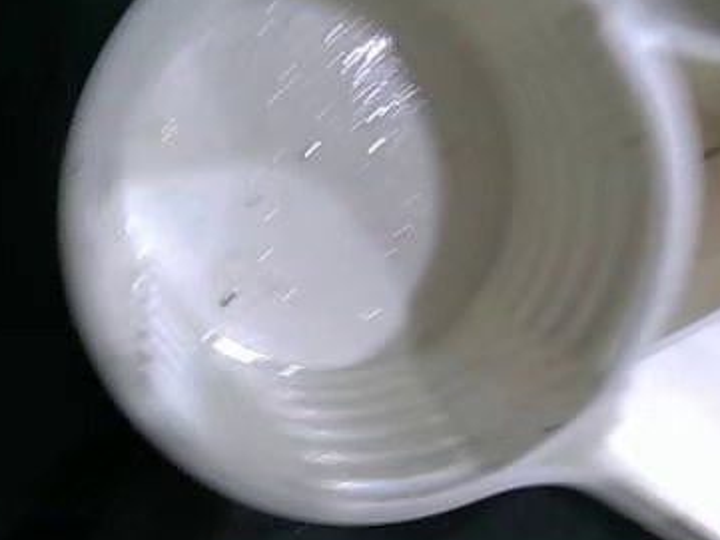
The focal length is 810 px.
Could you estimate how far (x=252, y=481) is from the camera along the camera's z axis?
82mm

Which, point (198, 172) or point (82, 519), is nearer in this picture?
point (82, 519)

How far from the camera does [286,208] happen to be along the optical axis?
10.4 cm

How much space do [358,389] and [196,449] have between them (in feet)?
0.087

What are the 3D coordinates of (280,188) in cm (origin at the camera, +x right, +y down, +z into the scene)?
(-1.0, -1.0, 10.3)

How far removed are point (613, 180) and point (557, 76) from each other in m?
0.013

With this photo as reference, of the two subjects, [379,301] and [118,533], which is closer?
[118,533]

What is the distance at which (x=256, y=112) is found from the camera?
0.099 meters

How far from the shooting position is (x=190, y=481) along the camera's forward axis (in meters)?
0.088

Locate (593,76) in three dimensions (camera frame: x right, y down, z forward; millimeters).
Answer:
(25, -21, 88)

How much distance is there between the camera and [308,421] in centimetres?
9.5

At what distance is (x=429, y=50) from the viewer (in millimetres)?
100

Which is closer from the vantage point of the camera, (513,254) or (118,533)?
(118,533)

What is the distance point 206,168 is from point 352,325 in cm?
2.8

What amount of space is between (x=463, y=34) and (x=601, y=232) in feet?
0.093

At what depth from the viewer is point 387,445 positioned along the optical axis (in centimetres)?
9.3

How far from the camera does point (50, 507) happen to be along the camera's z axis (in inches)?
2.79

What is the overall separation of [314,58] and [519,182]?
0.030 metres

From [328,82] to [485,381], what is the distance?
4.1cm

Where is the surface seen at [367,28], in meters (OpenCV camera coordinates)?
(0.001, -0.028, 0.098)

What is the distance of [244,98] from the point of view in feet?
0.323
